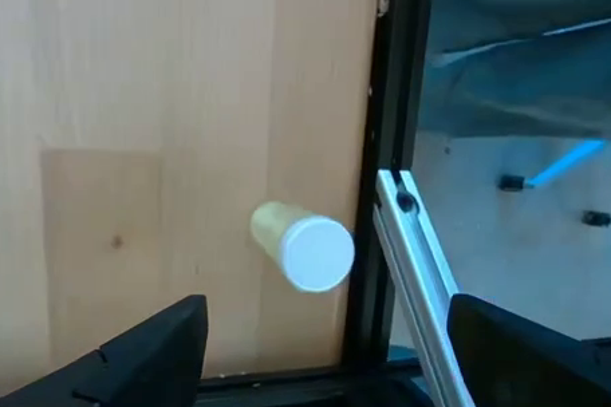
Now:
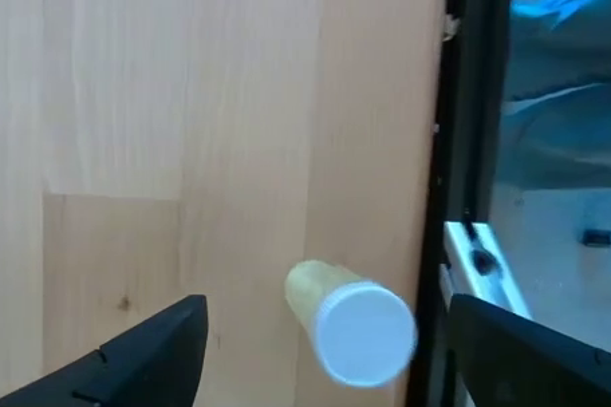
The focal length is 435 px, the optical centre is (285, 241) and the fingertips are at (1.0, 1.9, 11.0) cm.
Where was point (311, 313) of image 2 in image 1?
[275, 244]
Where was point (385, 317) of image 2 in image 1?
[333, 241]
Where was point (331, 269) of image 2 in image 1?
[288, 208]
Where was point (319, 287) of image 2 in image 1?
[280, 223]
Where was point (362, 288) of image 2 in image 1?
[314, 221]
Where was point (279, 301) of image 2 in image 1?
[246, 234]
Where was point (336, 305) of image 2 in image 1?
[296, 236]
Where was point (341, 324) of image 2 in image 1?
[300, 249]
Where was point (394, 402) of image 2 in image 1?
[338, 306]
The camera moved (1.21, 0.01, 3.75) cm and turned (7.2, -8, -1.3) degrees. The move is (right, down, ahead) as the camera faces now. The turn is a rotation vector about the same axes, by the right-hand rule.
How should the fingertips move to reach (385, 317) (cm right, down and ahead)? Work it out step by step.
Match in image 1: (333, 241)
Lens distortion: small
With the camera's turn undone = (333, 241) rotated by (-7.2, 8, 1.3) degrees = (396, 299)
Disparity in y = 299 - 317 = -18 px
Pixels from centre = 299 - 241 = 58 px
Depth = (focal length * move down - pixels from centre * move ahead) / disparity = (435 * 0.01 - 58 * 3.75) / (-18) = (4.35 - 217.5) / (-18) = -213.15 / (-18) = 11.8 cm
Right of the camera = (x - centre x) * depth / focal length = (385 - 285) * 11.8 / 435 = 2.7 cm
Down from the camera = (y - centre y) * depth / focal length = (317 - 241) * 11.8 / 435 = 2.1 cm
From the fingertips = (right, down, depth) - fingertips = (2.7, 2.1, 11.8) - (1.0, 1.9, 11.0) = (1.7, 0.2, 0.8) cm
If I closed now, would that point be between the fingertips? maybe
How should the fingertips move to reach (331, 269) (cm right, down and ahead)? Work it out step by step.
Match in image 1: (288, 208)
Lens distortion: small
With the camera's turn undone = (288, 208) rotated by (-7.2, 8, 1.3) degrees = (349, 264)
Disparity in x = 349 - 331 = 18 px
Pixels from centre = 349 - 285 = 64 px
Depth = (focal length * move right - pixels from centre * move ahead) / disparity = (435 * 1.21 - 64 * 3.75) / 18 = (526.35 - 240) / 18 = 286.35 / 18 = 15.9 cm
Right of the camera = (x - centre x) * depth / focal length = (331 - 285) * 15.9 / 435 = 1.7 cm
Down from the camera = (y - centre y) * depth / focal length = (269 - 241) * 15.9 / 435 = 1.0 cm
From the fingertips = (right, down, depth) - fingertips = (1.7, 1.0, 15.9) - (1.0, 1.9, 11.0) = (0.7, -0.9, 4.9) cm
If I closed now, would that point be between the fingertips? no
